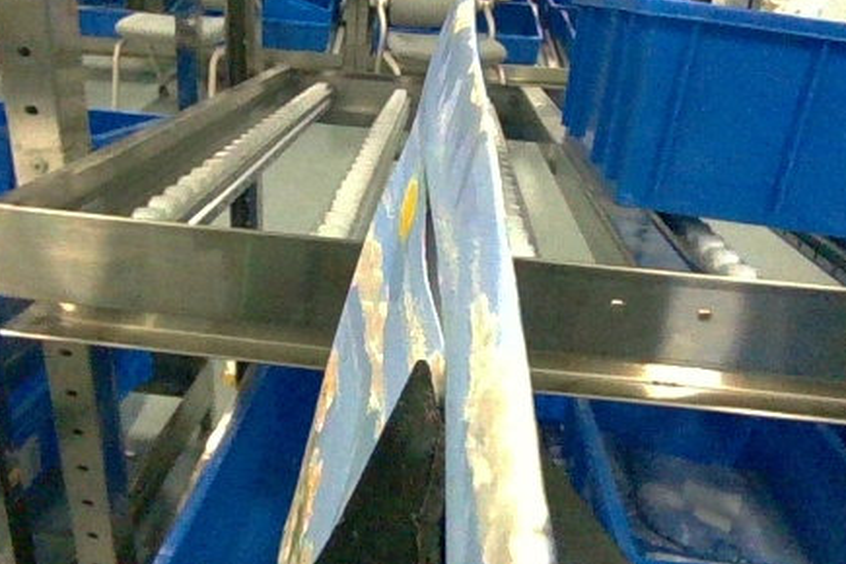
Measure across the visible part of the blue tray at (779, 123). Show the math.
Actual size: about 17.1 cm
Opposite edges: (766, 224), (794, 18)
Apparent size = sqrt((794 - 766)^2 + (224 - 18)^2) = 208 px
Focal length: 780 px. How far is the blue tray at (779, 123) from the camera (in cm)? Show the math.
Distance from the camera = focal length * actual size / apparent size = 780 * 17.1 / 208 = 64.1 cm
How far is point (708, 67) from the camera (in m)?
0.62
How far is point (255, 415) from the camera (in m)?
1.06
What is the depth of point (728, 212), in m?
0.66
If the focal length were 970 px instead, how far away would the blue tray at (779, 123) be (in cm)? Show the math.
Distance from the camera = focal length * actual size / apparent size = 970 * 17.1 / 208 = 79.7 cm
